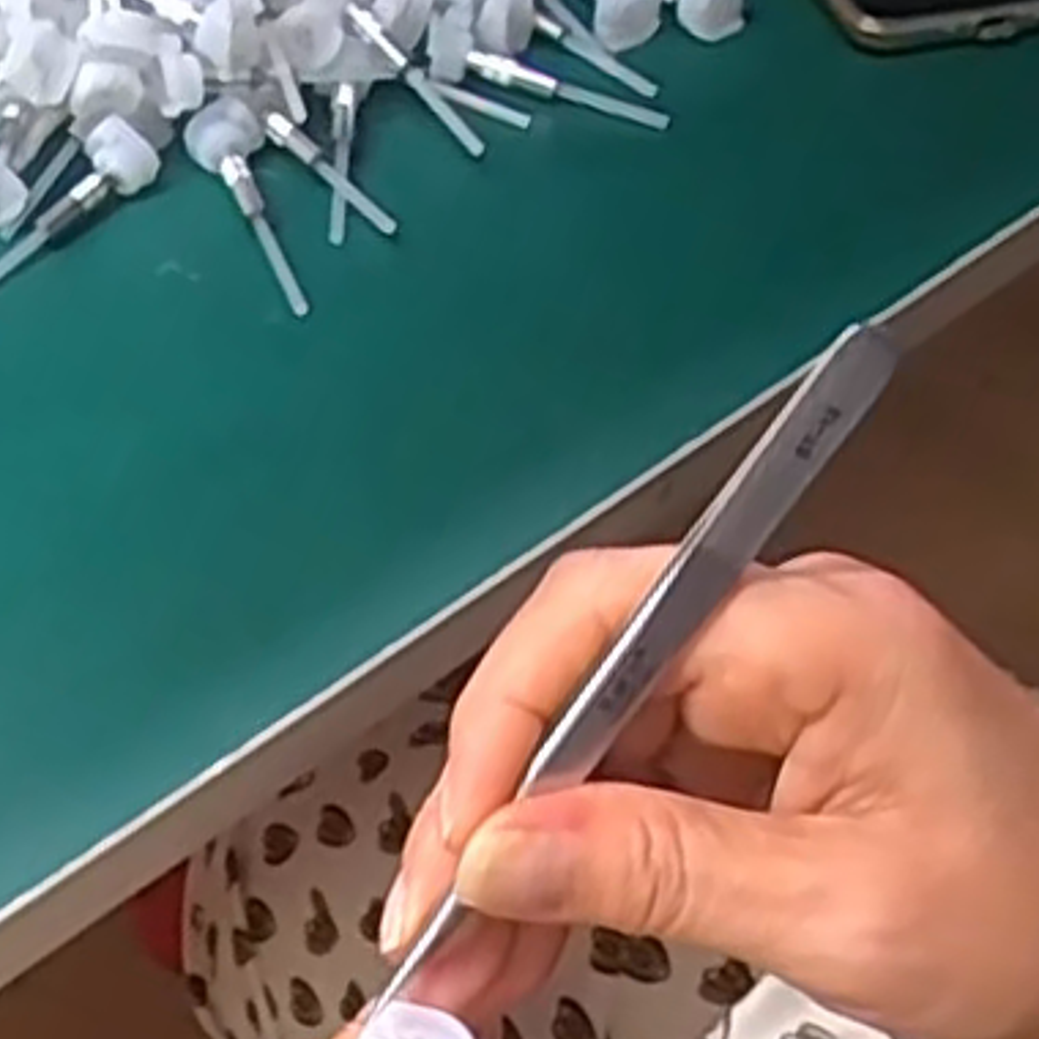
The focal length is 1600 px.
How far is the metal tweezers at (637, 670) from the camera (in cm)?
23.9
